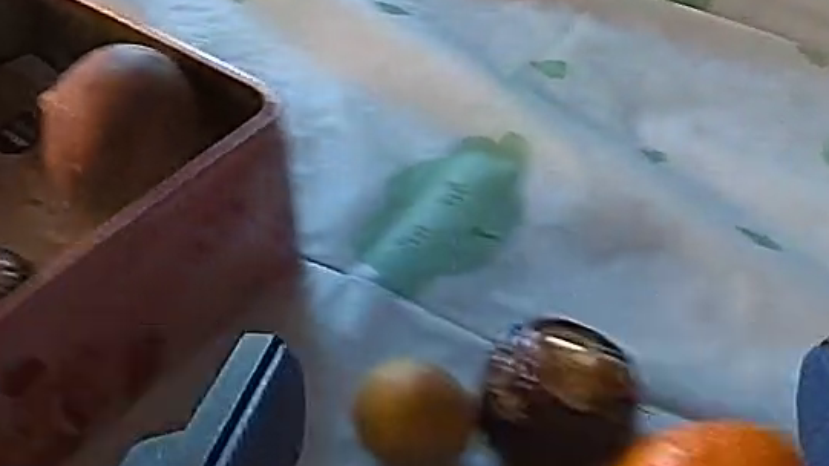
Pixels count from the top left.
Prompt: Would pushing the mangosteen away from the small brown-yellow fruit near [414, 406] send it rightward in this image?
Response: Yes.

Prompt: If a hand at the photo's centre retreats from the pink metal tin near [77, 368], does it go right or left?
Response: Right.

Prompt: If the mangosteen were nudged slightly to the right in the image, would the gap between it and the small brown-yellow fruit near [414, 406] in the photo shrink?
Response: No.

Prompt: Looking at this photo's reflection in a mirror, which side of the picture is the pink metal tin near [77, 368] on, left or right?
Response: Right.

